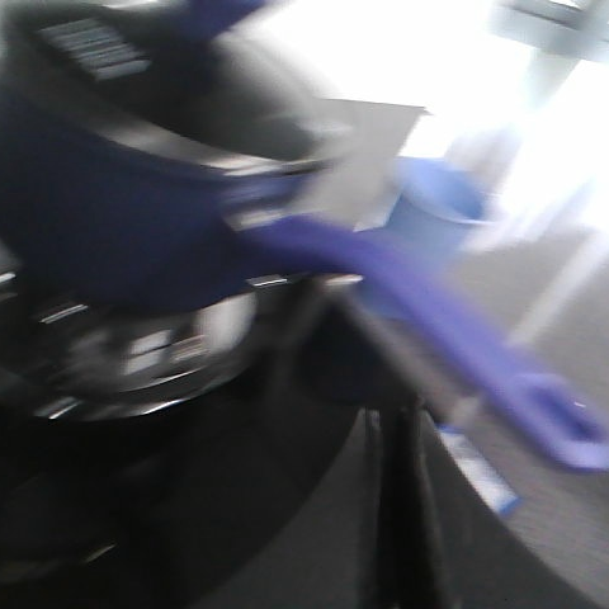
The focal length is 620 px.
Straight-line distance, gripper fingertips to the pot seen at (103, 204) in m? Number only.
0.187

